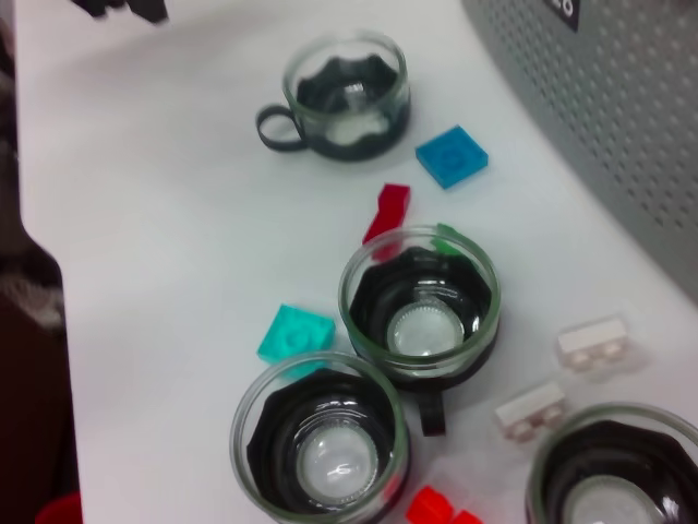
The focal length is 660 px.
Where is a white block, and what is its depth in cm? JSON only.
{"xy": [537, 408], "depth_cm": 30.7}
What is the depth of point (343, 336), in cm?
35.7
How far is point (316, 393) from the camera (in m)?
0.317
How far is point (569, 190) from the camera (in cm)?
38.5
